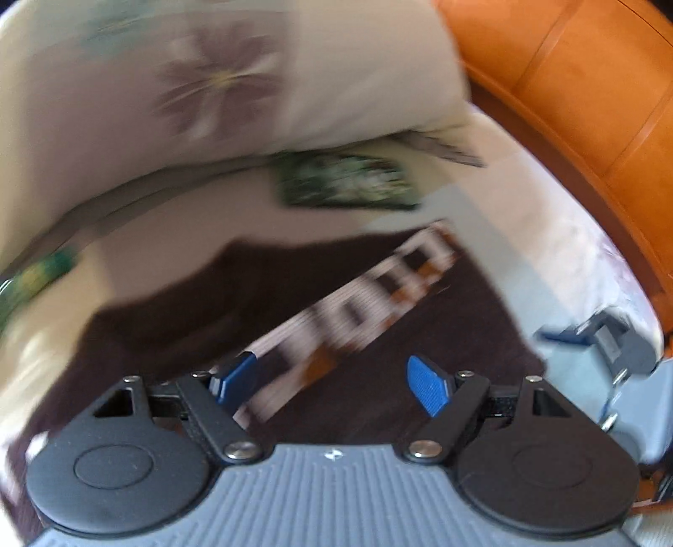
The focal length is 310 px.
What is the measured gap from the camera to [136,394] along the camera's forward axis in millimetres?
76

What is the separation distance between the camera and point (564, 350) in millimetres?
271

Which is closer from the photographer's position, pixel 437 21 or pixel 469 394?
pixel 469 394

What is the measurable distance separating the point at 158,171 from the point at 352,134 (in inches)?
8.33

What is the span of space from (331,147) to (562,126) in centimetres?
49.1

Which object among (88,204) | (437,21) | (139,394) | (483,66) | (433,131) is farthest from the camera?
(483,66)

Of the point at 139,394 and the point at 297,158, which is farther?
the point at 297,158

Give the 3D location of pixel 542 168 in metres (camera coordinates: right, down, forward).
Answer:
(0.392, -0.211, 0.476)

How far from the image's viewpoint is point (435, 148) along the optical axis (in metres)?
0.391

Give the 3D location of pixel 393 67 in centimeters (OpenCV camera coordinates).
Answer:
(6.2, -22.9, 27.9)

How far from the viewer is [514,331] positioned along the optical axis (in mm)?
269

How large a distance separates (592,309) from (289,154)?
43.4cm

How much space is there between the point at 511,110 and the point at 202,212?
2.015ft

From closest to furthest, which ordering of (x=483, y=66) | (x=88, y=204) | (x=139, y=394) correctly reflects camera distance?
(x=139, y=394) < (x=88, y=204) < (x=483, y=66)

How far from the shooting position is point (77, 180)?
0.618 feet

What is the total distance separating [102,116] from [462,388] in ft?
0.966

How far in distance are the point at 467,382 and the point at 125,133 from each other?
0.291 meters

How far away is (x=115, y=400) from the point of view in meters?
0.073

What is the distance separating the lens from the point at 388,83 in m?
0.291

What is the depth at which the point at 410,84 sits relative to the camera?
0.301 metres

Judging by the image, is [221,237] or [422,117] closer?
[221,237]

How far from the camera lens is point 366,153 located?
1.123ft

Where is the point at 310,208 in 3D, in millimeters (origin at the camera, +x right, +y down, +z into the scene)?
(-25, -67, 296)
